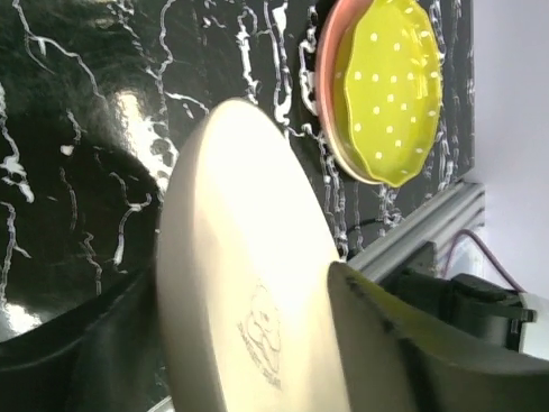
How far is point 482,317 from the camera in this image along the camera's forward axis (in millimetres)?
450

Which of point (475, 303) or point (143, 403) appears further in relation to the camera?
point (475, 303)

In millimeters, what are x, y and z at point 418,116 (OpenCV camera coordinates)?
(168, -105, 523)

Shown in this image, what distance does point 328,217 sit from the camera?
44.7 cm

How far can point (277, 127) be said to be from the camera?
1.242ft

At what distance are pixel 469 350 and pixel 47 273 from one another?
0.241 meters

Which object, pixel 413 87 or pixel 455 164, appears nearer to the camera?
pixel 413 87

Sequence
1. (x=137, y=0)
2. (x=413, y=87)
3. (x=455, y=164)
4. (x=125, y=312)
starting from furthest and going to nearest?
(x=455, y=164) > (x=413, y=87) > (x=137, y=0) > (x=125, y=312)

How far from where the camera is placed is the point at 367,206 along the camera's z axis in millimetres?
502

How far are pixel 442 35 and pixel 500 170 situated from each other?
0.261 meters

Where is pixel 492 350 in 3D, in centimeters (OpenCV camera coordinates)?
(3.7, 2.5, 7.5)

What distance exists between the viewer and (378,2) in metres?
0.422

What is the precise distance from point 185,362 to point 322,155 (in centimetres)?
34.5

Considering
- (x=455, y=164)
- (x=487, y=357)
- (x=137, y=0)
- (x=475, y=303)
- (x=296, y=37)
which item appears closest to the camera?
(x=487, y=357)

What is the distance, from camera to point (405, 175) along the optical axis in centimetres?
49.3

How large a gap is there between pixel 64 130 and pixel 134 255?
92 mm

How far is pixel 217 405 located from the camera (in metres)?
0.098

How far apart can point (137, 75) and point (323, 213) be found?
9.12 inches

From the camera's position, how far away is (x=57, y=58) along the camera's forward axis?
0.241 metres

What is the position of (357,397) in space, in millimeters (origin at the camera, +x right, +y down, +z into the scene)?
(21, 48, 109)

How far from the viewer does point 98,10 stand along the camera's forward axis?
25.5 cm

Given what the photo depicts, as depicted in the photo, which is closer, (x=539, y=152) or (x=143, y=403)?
(x=143, y=403)

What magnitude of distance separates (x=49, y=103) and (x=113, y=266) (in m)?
0.107
